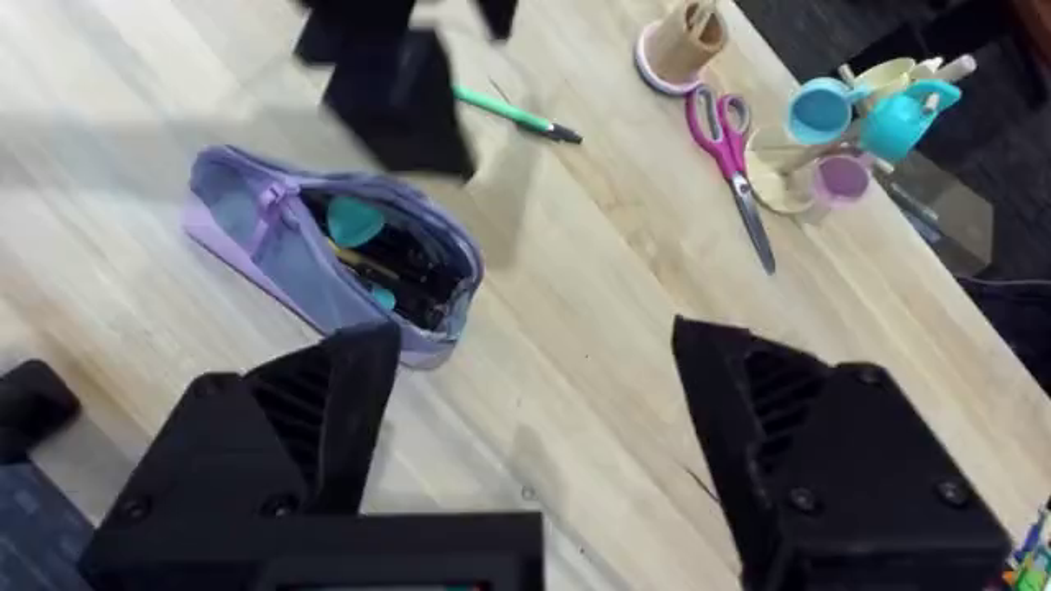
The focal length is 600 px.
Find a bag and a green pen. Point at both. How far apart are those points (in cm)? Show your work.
Bag: pixel (265, 207), depth ≈ 38.0 cm
Green pen: pixel (531, 122), depth ≈ 55.5 cm
Gap across the image ≈ 19.6 cm
Depth gap = 55.5 - 38.0 = 17.5 cm
Distance = sqrt(gap across the image^2 + depth gap^2) = sqrt(19.6^2 + 17.5^2) = 26.3 cm
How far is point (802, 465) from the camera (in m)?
0.110
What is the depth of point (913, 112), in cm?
47.4
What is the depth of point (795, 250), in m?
0.637
